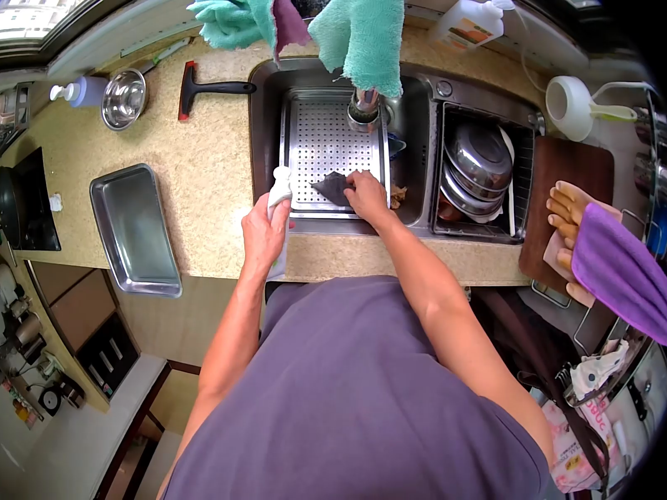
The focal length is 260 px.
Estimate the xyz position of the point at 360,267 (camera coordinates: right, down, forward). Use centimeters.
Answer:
(6.1, 3.9, 58.2)

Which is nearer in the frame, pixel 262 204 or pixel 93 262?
pixel 262 204

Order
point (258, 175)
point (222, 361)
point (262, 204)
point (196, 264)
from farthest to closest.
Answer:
1. point (196, 264)
2. point (258, 175)
3. point (262, 204)
4. point (222, 361)

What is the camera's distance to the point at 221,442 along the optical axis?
18.4 cm

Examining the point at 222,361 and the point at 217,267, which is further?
the point at 217,267

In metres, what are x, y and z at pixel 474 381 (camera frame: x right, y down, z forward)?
(0.155, 0.135, 0.219)

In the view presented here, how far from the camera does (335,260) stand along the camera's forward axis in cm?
57.5

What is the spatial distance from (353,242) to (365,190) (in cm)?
11.6

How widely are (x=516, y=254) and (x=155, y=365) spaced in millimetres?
2720

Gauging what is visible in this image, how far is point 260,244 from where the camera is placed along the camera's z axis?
38.8cm

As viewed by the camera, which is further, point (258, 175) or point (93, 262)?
point (93, 262)

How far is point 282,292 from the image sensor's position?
579mm

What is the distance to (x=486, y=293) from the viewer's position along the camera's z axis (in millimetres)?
661

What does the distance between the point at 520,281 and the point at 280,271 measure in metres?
0.657

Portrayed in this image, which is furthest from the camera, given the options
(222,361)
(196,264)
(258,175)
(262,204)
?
(196,264)

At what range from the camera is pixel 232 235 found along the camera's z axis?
1.804 ft

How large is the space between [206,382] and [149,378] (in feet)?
7.246

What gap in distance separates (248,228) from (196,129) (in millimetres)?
269

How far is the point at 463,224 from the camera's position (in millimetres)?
601

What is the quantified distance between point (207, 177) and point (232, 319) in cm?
31.4

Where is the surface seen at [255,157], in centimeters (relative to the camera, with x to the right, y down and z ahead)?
(-15.7, -19.5, 49.5)

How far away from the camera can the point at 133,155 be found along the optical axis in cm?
45.2

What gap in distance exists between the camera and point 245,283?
37.8cm
